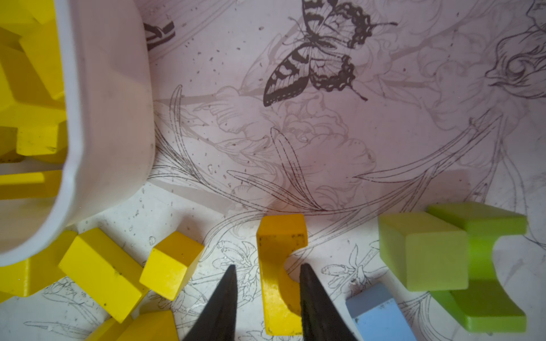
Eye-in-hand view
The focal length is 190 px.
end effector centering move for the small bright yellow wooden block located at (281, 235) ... right by 1 cm, up by 1 cm
